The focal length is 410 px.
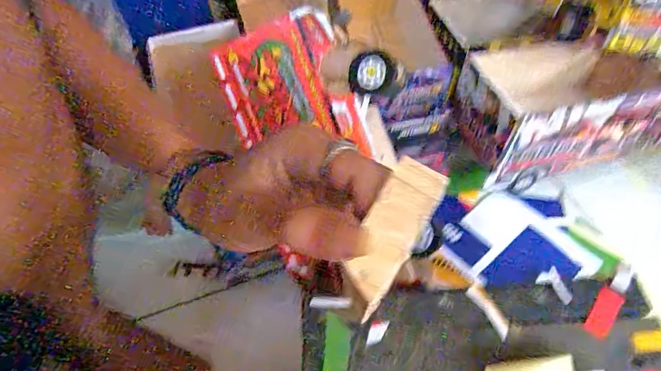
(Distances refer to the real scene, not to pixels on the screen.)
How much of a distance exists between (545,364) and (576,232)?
0.364 m

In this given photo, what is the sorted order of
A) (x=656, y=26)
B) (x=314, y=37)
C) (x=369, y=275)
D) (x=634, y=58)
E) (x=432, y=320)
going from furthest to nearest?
(x=634, y=58) > (x=656, y=26) > (x=314, y=37) > (x=432, y=320) > (x=369, y=275)

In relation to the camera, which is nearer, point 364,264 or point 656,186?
point 364,264

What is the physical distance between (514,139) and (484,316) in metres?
0.251

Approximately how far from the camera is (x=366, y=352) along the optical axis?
12.08 inches

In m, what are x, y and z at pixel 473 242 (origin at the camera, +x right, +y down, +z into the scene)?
(0.205, 0.082, 0.573)

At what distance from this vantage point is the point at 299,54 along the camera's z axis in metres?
0.430

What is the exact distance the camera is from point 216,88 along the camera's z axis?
45.0cm

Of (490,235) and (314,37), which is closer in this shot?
(314,37)

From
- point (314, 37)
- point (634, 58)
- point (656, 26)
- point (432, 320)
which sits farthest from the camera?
point (634, 58)

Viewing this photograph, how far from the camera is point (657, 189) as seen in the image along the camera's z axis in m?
0.571

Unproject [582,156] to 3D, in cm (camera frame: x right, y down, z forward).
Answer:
(34.8, -4.0, 54.5)

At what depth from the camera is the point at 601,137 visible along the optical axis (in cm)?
52.8

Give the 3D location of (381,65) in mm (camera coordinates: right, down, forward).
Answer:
(54, -125, 428)

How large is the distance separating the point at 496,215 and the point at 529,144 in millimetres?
133

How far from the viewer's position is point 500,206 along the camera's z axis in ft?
1.950

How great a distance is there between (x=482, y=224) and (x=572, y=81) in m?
0.246

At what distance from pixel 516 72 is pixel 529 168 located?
0.534 feet

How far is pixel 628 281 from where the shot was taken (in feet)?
1.054

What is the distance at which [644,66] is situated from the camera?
52.2 centimetres

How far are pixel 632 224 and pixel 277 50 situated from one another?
21.05 inches

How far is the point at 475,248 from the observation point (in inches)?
22.35

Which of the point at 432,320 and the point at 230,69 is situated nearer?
the point at 432,320
